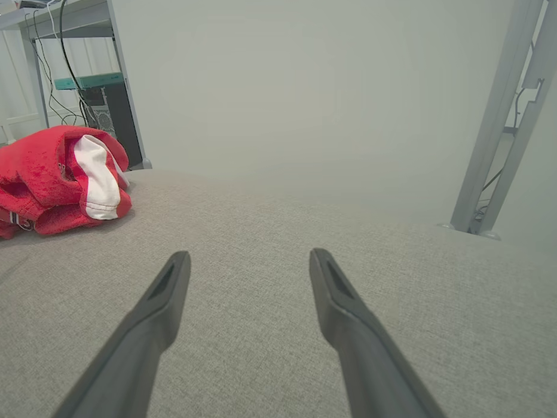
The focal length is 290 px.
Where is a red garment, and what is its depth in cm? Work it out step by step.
Location: (52, 183)
Edges: (23, 138), (40, 232)
Size in pixels = √((40 - 23)² + (232 - 138)²) = 96 px
Actual size ≈ 10.4 cm
Depth = focal length · actual size / size in pixels = 290 · 10.4 / 96 = 31.4 cm
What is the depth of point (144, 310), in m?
0.078
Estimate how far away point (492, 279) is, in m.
0.233
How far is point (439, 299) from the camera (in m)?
0.213
